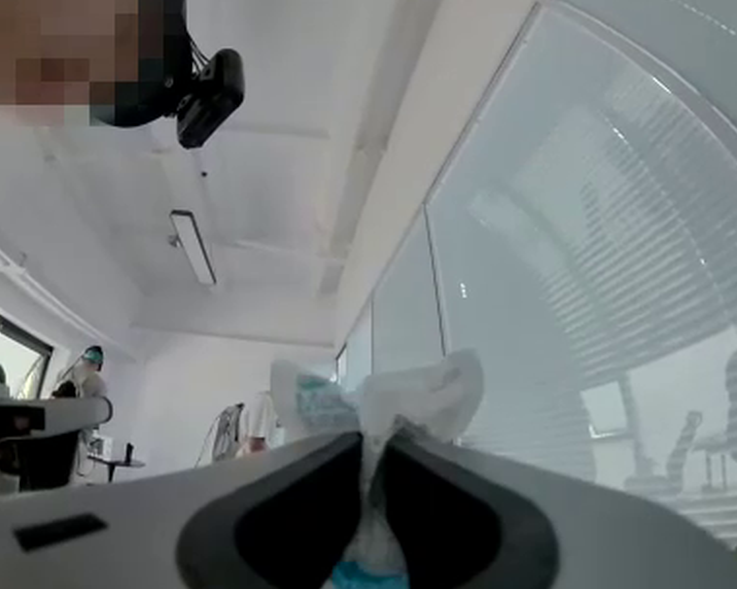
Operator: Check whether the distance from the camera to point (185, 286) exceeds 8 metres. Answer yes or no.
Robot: no
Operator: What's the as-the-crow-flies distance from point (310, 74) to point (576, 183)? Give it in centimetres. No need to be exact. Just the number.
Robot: 208
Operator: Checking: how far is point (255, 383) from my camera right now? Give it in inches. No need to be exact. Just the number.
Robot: 152
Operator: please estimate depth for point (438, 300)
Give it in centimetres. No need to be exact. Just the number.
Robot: 132
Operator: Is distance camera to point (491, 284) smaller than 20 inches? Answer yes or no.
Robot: no
